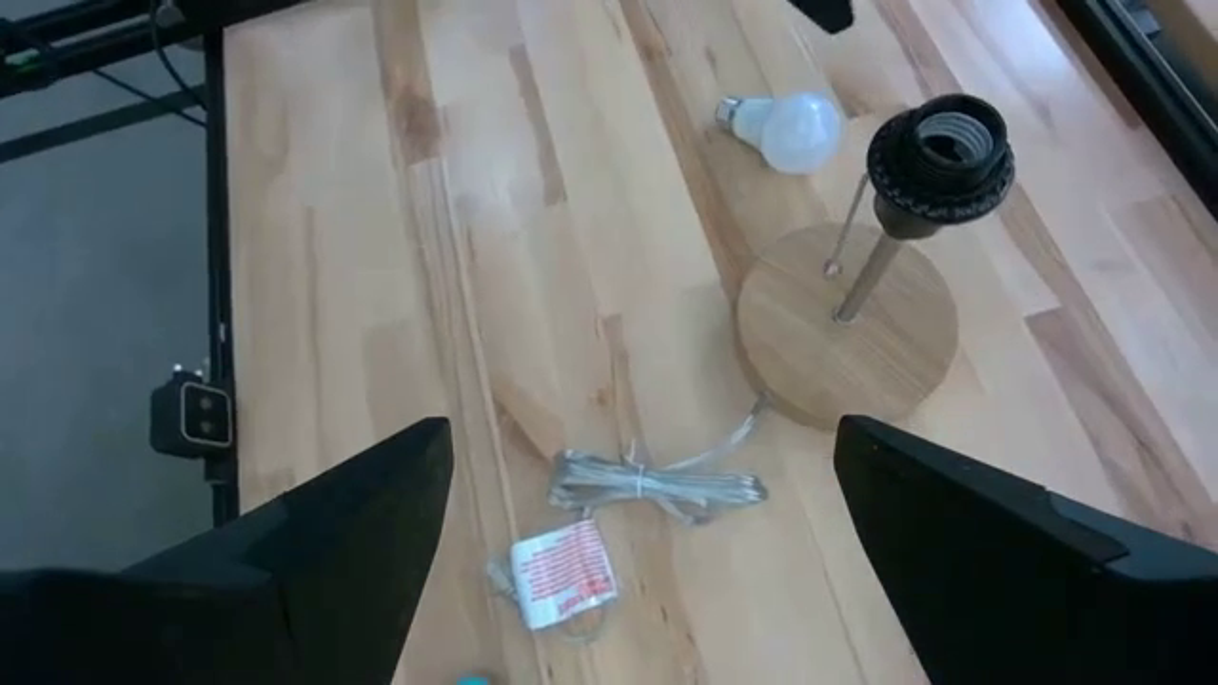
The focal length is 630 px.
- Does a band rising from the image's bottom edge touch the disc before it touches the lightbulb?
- Yes.
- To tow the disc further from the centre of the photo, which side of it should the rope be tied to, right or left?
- Right.
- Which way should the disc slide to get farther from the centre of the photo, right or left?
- Right.
